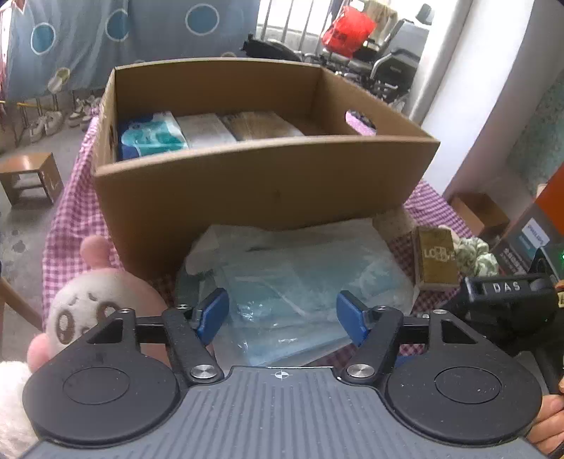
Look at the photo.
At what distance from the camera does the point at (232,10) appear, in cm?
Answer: 112.5 centimeters
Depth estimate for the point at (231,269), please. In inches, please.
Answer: 6.9 inches
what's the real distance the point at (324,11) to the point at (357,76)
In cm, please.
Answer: 82.1 centimeters
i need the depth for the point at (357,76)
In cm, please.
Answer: 104.7 centimeters
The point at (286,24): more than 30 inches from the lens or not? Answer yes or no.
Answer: Yes
